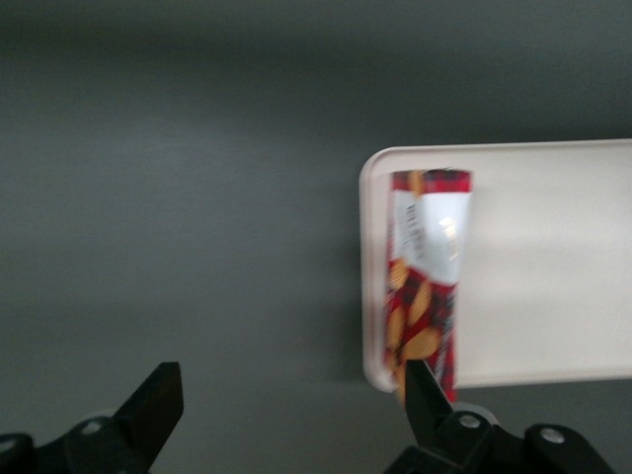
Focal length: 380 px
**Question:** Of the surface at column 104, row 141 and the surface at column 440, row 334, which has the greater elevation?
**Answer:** The surface at column 440, row 334 is higher.

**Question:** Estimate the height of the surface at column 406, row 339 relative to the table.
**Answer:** Its height is 0.065 meters.

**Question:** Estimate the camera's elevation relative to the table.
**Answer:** The camera is at 0.402 meters.

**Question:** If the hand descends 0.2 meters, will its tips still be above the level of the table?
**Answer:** Yes.

